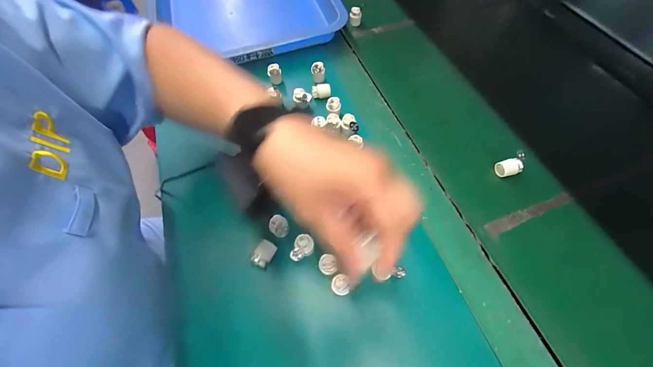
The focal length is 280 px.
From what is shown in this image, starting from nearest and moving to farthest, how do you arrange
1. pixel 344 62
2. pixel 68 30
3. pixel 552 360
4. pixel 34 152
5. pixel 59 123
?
pixel 34 152 < pixel 59 123 < pixel 68 30 < pixel 552 360 < pixel 344 62

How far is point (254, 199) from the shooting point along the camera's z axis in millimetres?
341

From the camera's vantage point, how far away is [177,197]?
35.0cm

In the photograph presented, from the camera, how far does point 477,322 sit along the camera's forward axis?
0.955ft

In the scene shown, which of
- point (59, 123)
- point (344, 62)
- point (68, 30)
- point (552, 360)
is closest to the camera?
point (59, 123)

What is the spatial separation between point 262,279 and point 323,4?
1.750ft

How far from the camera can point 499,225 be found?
0.346m

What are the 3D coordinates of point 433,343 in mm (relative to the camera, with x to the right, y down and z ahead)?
(116, 173, 307)

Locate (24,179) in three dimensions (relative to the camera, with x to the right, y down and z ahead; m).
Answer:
(-0.183, -0.003, 0.171)

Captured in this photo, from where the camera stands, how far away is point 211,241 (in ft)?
1.209

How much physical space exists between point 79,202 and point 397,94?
49.8cm

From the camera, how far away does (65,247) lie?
0.601ft

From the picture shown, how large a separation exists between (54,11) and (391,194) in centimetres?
30.5

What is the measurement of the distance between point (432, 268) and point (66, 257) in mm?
318

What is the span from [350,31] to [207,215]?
0.430 meters

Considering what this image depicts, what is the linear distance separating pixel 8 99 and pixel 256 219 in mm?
232

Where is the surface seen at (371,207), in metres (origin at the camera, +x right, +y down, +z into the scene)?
(0.030, 0.016, 0.188)

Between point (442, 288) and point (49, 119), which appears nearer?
point (49, 119)

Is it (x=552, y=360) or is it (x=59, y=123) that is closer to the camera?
(x=59, y=123)

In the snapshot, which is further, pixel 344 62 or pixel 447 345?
pixel 344 62

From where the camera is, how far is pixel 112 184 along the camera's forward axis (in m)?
0.237

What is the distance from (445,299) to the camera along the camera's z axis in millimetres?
307

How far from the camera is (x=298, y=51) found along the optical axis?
507 mm
